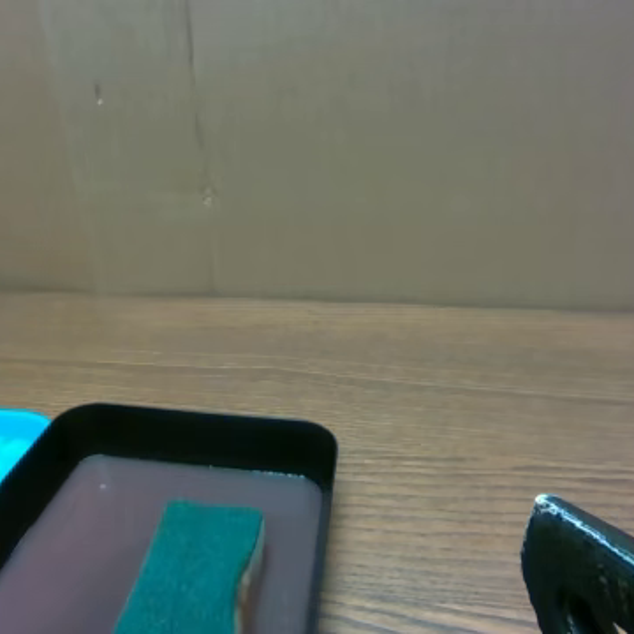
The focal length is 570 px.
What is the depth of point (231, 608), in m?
0.252
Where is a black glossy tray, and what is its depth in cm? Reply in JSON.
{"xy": [120, 458], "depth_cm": 39.2}
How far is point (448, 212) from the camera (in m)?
0.561
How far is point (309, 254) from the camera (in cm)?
61.2
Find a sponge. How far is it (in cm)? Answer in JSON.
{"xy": [187, 599], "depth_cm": 25.6}
